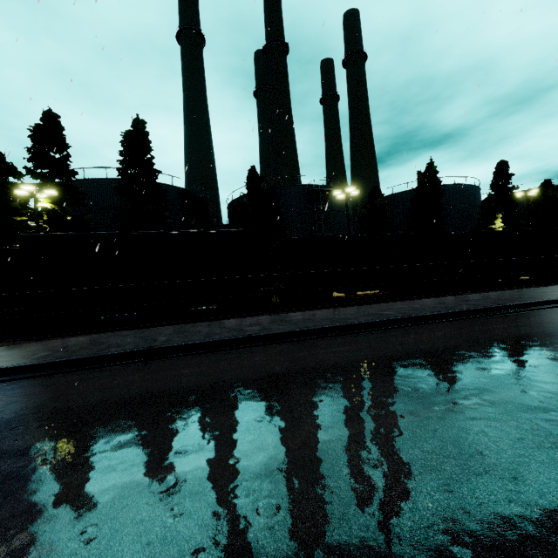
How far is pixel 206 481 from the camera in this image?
2.74m

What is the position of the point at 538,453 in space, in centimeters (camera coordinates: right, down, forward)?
(258, 174, 278)

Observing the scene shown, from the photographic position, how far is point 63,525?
2.34 m

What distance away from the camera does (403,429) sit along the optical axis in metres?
3.40

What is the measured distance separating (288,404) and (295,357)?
2669 millimetres

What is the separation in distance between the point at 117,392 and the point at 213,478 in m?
3.67

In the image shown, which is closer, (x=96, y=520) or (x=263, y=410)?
(x=96, y=520)

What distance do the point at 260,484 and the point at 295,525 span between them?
56 centimetres

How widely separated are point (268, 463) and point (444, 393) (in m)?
2.99

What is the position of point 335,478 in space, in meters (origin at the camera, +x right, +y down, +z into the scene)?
(0.53, 1.89, 2.65)

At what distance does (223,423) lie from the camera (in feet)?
12.8

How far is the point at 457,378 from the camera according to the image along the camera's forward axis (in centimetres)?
484

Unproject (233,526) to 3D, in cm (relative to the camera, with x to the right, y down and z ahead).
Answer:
(-36, 196, 221)

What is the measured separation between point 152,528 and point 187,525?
0.29 metres

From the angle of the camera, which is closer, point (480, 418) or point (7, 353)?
point (480, 418)

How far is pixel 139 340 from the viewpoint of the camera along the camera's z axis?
9.85 m

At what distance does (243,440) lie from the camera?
3414 mm

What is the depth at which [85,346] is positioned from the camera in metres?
9.60

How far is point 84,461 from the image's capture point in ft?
10.6

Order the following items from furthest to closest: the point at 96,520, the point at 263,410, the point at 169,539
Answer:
the point at 263,410 → the point at 96,520 → the point at 169,539

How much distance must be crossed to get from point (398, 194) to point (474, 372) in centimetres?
4108

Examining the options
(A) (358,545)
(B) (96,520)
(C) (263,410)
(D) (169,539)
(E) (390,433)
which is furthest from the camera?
(C) (263,410)
